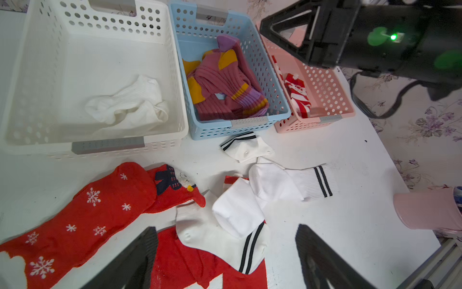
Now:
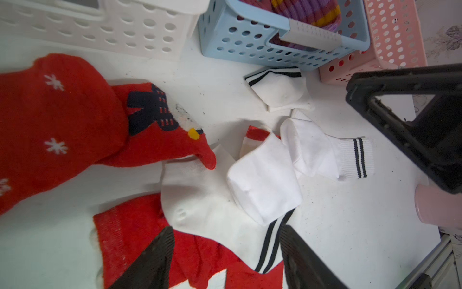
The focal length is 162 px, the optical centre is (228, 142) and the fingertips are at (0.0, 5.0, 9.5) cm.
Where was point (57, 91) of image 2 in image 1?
[125, 180]
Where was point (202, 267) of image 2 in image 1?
[204, 270]
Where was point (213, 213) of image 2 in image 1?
[208, 234]
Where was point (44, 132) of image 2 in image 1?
[121, 200]
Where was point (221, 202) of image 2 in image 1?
[212, 227]
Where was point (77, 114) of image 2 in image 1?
[133, 189]
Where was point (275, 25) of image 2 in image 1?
[223, 127]
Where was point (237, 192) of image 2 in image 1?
[219, 219]
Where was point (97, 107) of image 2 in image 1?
[141, 184]
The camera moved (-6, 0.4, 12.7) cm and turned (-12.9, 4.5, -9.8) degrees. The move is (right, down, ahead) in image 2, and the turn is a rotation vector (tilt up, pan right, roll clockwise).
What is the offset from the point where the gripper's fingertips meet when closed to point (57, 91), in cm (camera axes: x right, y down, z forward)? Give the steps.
In image 1: (125, 180)
Lens distortion: small
With the camera's turn undone = (125, 180) rotated by (12.9, -4.5, 9.8) degrees = (106, 124)
Shift in x = 106 - 57 = 49 px
Pixels from centre = 106 - 228 = -122 px
Depth = (focal length · move right - pixels from centre · move ahead) / shift = (162 · (-6) - (-122) · 12.7) / 49 = (-972 - (-1549.4)) / 49 = 577.4 / 49 = 11.8 cm
Right of the camera ≈ -12.4 cm
Down from the camera ≈ -3.5 cm
From the fingertips = (right, down, depth) - fingertips = (-12.4, -3.5, 11.8) - (0.0, 5.0, 9.5) = (-12.4, -8.5, 2.3) cm
Between the fingers? no
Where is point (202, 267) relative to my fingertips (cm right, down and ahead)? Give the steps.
In image 1: (204, 270)
Lens distortion: small, but non-square pixels can throw off triangulation
Depth by eye ≈ 15.4 cm
Right of the camera ≈ -2.4 cm
Down from the camera ≈ 11.1 cm
From the fingertips = (right, down, depth) - fingertips = (-2.4, 11.1, 15.4) - (0.0, 5.0, 9.5) = (-2.4, 6.1, 5.9) cm
Between the fingers? no
